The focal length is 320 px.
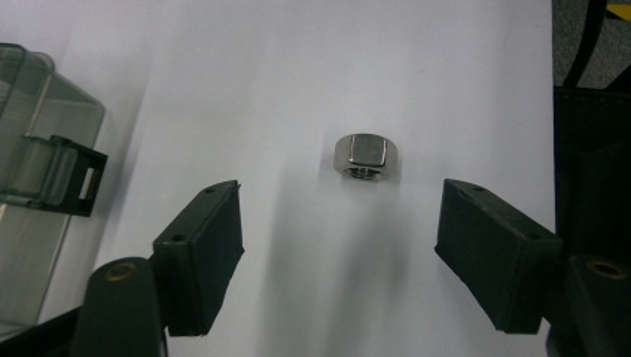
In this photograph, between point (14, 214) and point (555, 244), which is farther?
point (14, 214)

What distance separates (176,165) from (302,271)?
7.0 centimetres

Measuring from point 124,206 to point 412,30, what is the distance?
0.150 metres

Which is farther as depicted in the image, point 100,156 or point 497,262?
point 100,156

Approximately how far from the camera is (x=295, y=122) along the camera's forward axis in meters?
0.140

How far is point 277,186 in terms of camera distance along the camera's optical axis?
0.440 feet

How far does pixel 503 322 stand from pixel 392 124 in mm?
87

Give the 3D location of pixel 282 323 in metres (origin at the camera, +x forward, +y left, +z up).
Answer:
(0.121, 0.013, -0.054)

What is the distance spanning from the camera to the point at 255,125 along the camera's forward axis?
0.141m

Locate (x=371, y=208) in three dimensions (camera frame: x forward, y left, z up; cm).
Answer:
(13.0, -2.2, -1.2)

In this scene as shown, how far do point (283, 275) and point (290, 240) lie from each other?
14 millimetres

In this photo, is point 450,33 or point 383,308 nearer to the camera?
point 383,308

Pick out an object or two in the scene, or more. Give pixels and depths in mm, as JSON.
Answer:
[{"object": "nut", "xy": [365, 156], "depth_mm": 113}]

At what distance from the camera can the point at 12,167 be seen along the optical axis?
103 mm

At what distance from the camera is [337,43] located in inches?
5.86

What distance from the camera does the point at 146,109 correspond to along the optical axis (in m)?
0.146

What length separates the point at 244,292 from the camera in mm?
125

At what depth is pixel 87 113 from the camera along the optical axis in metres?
0.134
